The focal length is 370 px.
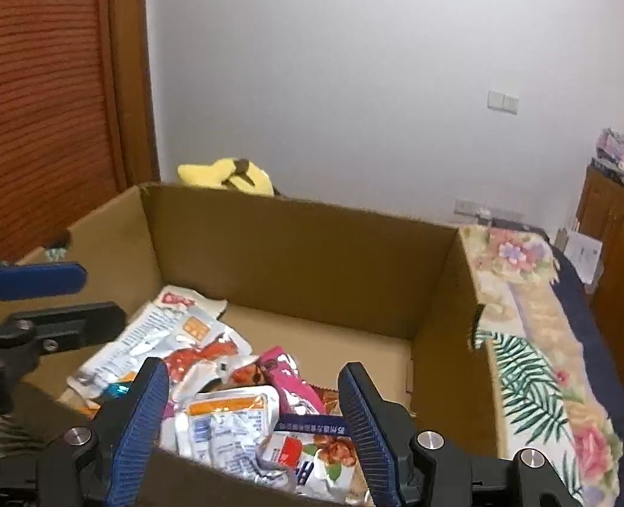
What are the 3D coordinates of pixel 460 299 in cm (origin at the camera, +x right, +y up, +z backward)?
(10.4, -3.1, -23.9)

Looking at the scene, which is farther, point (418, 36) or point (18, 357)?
point (418, 36)

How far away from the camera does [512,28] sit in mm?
1386

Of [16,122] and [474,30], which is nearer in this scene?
[16,122]

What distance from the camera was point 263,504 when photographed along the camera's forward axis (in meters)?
0.114

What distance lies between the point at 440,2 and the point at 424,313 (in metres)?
1.777

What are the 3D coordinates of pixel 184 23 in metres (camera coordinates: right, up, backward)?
(-0.669, 1.336, -1.711)

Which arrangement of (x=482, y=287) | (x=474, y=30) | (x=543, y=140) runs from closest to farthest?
(x=482, y=287), (x=474, y=30), (x=543, y=140)

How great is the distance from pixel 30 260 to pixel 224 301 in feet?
0.664

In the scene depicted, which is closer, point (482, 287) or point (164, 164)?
point (482, 287)

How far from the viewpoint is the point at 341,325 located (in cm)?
35.9

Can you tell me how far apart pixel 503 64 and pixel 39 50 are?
75.61 inches

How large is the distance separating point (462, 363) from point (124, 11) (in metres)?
2.129

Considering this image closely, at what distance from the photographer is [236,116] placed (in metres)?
1.960

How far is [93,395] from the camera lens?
0.792 ft

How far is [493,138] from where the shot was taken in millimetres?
1700

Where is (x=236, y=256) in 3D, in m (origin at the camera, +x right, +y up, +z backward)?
(-0.073, -0.003, -0.349)

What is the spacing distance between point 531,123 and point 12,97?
2.149 meters

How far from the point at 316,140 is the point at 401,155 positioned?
468mm

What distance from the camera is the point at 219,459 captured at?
18.7cm

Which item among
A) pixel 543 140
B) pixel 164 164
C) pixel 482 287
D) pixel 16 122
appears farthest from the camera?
pixel 164 164

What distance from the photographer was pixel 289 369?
10.52 inches

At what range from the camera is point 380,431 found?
83 mm
